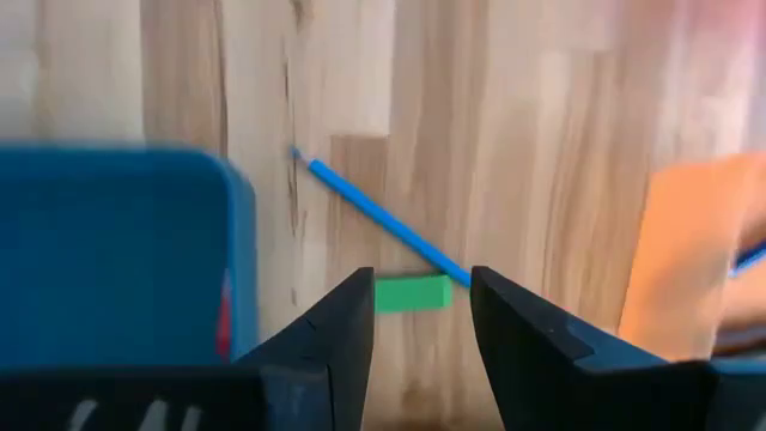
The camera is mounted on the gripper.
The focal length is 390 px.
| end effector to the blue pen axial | 114 millimeters |
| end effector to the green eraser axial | 104 millimeters |
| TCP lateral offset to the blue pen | Left 15 millimeters |
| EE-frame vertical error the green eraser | Down 68 millimeters |
